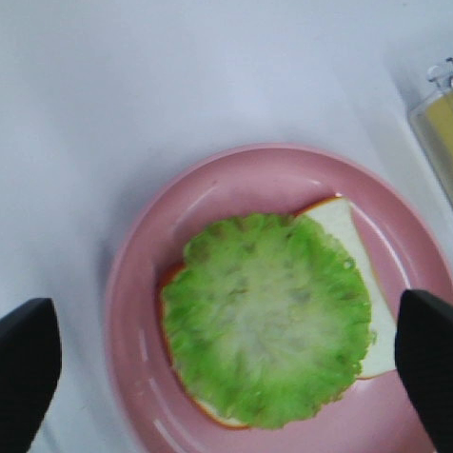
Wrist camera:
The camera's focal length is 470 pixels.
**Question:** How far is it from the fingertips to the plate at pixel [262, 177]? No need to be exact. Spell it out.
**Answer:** one hundred seventy-two millimetres

